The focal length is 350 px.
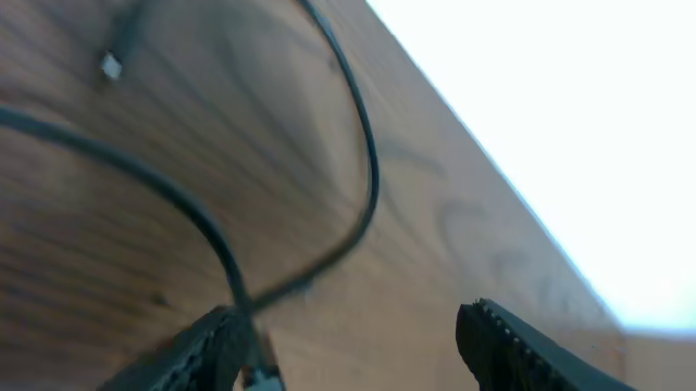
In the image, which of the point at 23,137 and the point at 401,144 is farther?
the point at 401,144

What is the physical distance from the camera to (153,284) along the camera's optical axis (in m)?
0.126

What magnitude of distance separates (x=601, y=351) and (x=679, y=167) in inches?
19.54

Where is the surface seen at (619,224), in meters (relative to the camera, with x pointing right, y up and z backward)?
(0.303, -0.032, -0.395)

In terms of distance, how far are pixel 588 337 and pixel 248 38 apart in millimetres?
679

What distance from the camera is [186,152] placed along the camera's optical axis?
139 millimetres

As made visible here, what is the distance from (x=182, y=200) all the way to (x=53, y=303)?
50 mm

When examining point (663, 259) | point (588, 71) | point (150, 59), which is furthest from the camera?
point (663, 259)

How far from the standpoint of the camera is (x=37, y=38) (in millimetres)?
109

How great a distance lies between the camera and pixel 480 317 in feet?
0.293

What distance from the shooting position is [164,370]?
0.061 m

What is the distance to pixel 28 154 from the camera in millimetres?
105

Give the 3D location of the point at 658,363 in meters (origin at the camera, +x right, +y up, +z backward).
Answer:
(0.636, -0.346, -0.724)

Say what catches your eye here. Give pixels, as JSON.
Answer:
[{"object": "black cable", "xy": [373, 164]}]

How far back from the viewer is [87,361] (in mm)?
109

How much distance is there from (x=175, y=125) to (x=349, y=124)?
0.101m

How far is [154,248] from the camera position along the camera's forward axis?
0.417ft

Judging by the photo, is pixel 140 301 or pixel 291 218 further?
pixel 291 218
